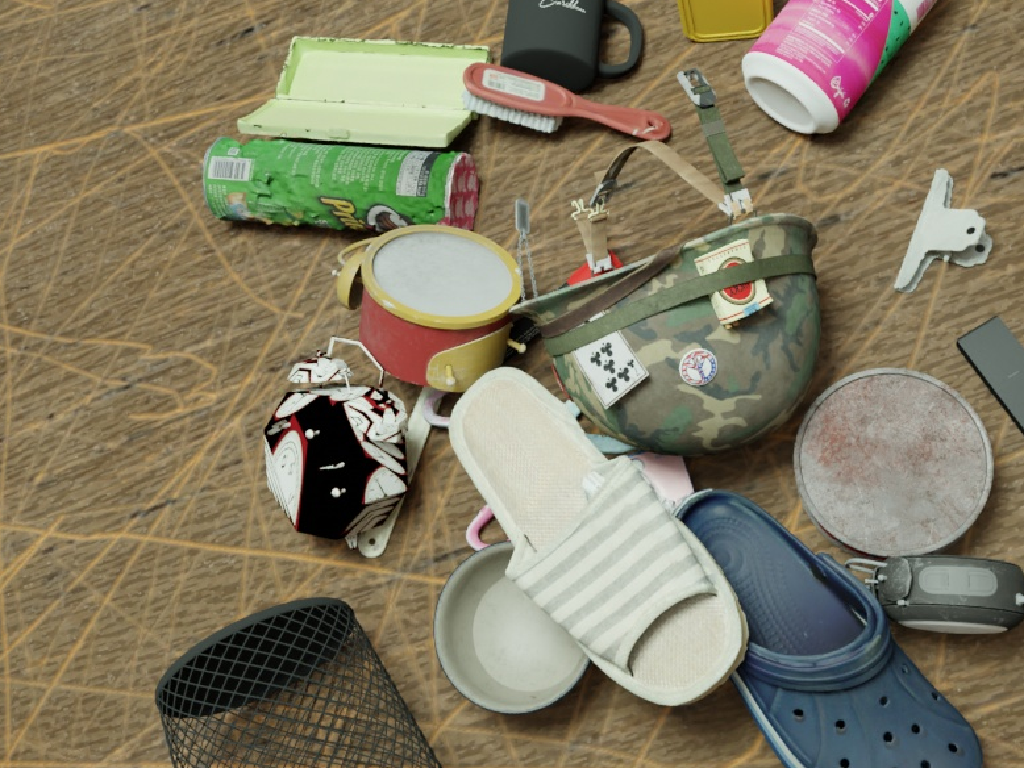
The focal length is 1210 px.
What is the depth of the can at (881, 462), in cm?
83.5
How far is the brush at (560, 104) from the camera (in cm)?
97.1
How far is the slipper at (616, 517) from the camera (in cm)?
79.9
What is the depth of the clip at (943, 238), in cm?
89.0
